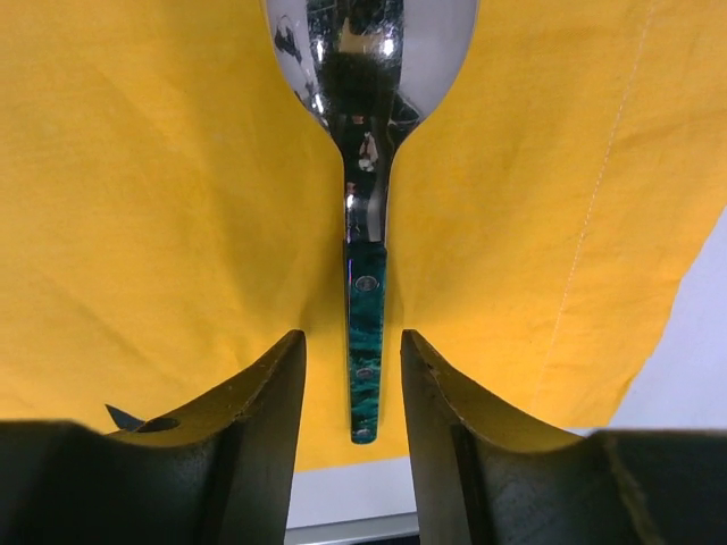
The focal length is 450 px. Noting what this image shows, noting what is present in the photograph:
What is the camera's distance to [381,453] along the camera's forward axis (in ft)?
0.726

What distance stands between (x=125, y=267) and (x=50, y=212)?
23 mm

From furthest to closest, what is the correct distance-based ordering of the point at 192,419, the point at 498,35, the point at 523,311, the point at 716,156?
the point at 523,311
the point at 716,156
the point at 498,35
the point at 192,419

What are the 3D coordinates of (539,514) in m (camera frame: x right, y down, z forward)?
(0.018, 0.025, 0.045)

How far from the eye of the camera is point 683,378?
0.204 meters

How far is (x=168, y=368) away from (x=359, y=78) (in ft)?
0.407

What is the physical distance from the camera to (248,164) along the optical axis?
111mm

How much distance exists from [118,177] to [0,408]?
120 millimetres

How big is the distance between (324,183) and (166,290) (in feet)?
0.199

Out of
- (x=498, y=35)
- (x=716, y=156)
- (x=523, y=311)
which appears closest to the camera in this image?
(x=498, y=35)

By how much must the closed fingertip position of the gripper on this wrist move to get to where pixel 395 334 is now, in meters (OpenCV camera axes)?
(0.015, 0.001, 0.012)

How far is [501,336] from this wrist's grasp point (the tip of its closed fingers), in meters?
0.059

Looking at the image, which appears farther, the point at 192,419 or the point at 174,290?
the point at 174,290

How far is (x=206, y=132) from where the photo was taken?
4.12 inches

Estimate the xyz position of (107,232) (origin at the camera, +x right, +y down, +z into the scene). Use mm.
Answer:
(-70, -12, 120)

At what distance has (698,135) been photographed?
11.8cm

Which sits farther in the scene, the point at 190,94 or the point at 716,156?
the point at 716,156

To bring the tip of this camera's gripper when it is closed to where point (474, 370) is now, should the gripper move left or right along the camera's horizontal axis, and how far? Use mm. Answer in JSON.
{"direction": "right", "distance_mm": 49}

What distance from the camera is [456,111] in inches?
4.24

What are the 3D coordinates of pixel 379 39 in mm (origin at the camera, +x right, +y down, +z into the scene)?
(3, -44, 82)

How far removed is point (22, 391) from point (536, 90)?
195 mm

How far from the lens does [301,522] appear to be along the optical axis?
0.278m

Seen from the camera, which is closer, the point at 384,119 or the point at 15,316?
the point at 384,119

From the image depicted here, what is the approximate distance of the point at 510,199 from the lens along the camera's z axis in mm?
126

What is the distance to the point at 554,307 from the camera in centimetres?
15.9

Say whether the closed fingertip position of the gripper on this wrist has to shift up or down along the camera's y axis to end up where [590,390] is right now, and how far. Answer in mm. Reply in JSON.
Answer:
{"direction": "down", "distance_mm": 31}

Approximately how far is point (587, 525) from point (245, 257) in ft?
0.365
